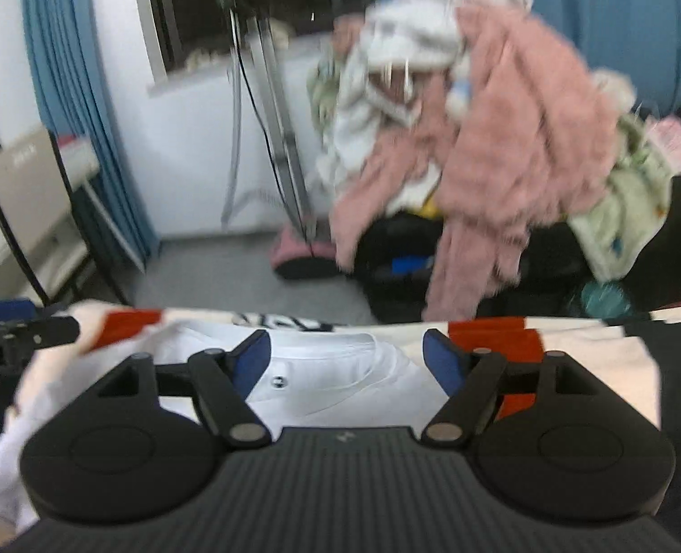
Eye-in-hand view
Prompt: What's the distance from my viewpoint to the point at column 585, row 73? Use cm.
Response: 54 centimeters

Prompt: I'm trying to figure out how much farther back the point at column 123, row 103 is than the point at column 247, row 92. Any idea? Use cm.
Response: 21 centimeters

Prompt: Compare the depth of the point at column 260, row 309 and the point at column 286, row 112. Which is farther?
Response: The point at column 260, row 309

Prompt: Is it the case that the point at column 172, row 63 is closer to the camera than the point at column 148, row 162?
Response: Yes

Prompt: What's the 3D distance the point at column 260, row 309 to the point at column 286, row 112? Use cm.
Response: 70 centimeters

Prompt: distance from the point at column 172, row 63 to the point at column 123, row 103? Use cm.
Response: 34 centimeters

